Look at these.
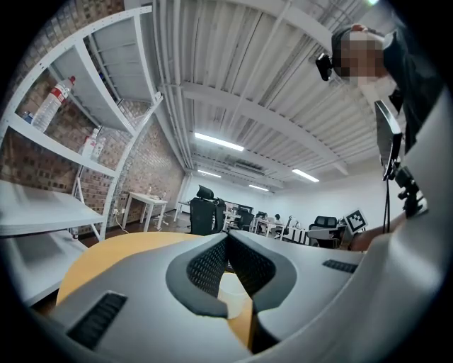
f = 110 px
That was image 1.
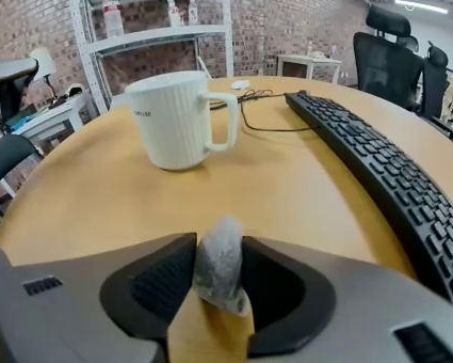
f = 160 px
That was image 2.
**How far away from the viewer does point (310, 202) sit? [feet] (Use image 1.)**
About 11.3 ft

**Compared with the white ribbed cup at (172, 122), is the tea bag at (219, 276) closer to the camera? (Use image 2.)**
Yes

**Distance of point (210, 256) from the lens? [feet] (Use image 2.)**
About 0.3 ft

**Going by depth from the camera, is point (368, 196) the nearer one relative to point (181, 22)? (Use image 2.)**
Yes

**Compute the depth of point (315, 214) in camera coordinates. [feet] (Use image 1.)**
About 10.2 ft

